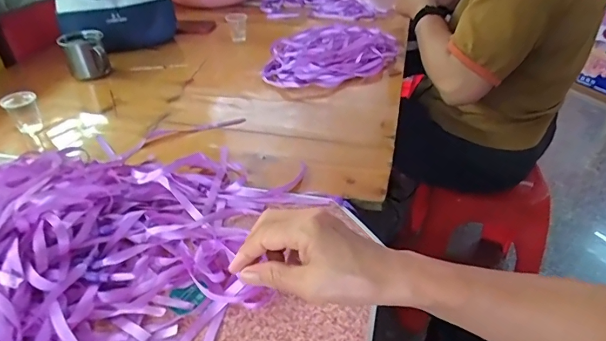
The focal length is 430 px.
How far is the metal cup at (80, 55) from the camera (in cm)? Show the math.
Edge pixels: (78, 31), (90, 80)
Actual size ~ 10.2 cm
Size in the image = sqrt((90 - 78)**2 + (80 - 31)**2) = 50 px
Distance from the camera = focal length * actual size / size in the image = 430 * 10.2 / 50 = 87.7 cm
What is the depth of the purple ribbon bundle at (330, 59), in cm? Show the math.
Edge pixels: (271, 52), (400, 50)
Actual size ~ 27.5 cm
Size in the image = sqrt((400 - 271)**2 + (52 - 50)**2) = 129 px
Distance from the camera = focal length * actual size / size in the image = 430 * 27.5 / 129 = 91.7 cm
